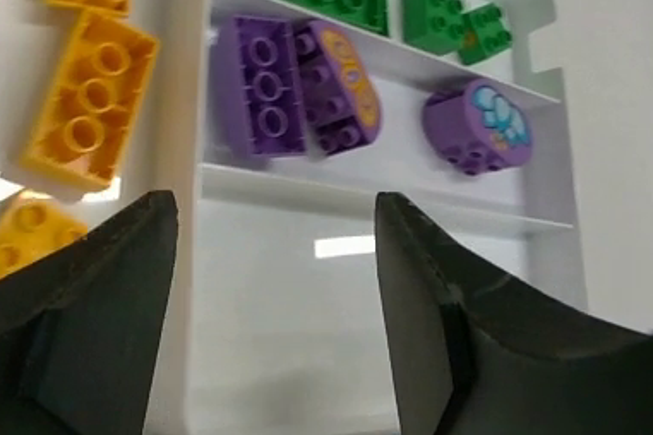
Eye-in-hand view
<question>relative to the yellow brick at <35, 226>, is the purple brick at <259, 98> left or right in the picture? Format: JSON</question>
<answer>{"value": "right"}</answer>
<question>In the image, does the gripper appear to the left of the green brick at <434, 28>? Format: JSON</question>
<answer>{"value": true}</answer>
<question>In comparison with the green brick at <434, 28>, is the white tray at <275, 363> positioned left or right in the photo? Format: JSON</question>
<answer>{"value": "left"}</answer>
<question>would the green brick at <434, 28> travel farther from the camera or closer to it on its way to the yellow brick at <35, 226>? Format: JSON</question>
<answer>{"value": "closer"}</answer>
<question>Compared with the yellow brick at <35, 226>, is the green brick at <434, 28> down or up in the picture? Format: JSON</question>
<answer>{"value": "up"}</answer>
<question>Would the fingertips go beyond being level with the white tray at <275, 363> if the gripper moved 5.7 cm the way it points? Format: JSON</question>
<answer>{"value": true}</answer>
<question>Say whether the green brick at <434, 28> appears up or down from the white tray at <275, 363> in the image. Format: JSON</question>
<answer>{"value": "up"}</answer>
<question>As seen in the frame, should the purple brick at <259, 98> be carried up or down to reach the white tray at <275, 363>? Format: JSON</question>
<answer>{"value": "down"}</answer>
